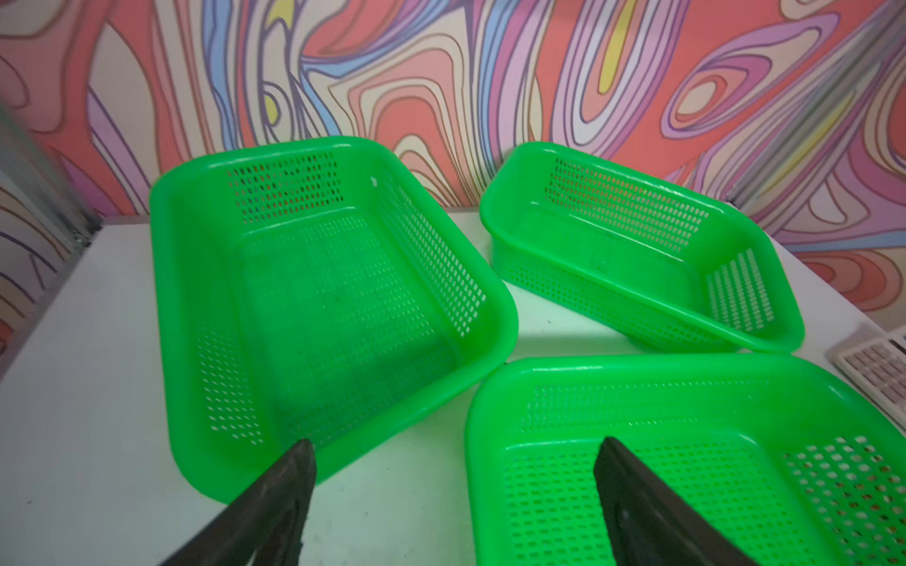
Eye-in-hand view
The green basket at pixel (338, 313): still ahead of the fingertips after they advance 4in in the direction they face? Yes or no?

yes

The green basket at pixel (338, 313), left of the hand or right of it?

left

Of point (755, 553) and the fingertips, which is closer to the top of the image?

the fingertips

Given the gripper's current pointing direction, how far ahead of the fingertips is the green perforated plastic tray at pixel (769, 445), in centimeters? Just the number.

16.5

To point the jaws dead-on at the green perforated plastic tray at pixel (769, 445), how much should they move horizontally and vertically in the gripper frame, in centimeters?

right: 34.3, then down: 21.7

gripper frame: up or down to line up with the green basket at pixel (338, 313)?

down

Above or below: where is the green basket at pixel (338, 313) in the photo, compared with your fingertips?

above

